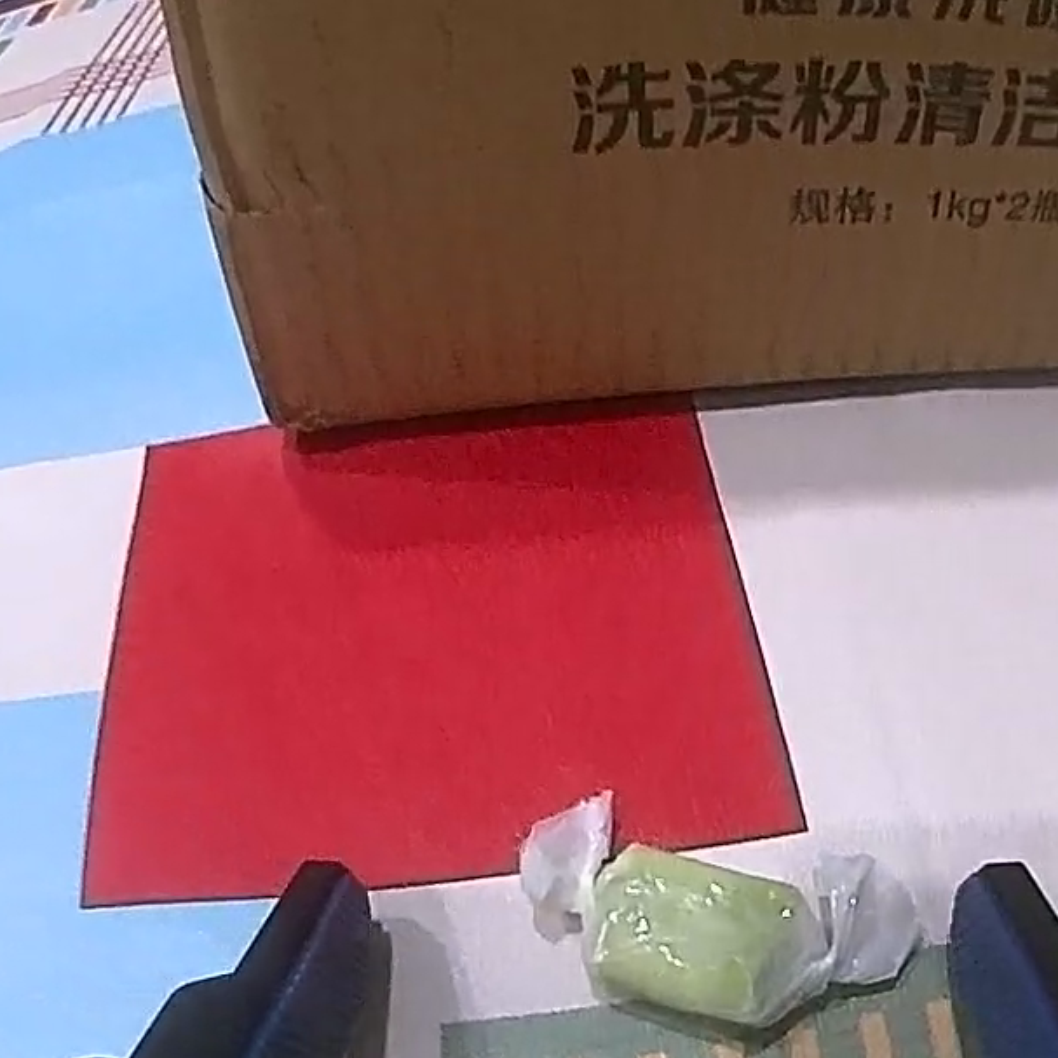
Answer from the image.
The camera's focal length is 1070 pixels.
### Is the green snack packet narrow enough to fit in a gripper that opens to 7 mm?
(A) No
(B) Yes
A

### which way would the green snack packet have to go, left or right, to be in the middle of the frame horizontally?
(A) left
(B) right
A

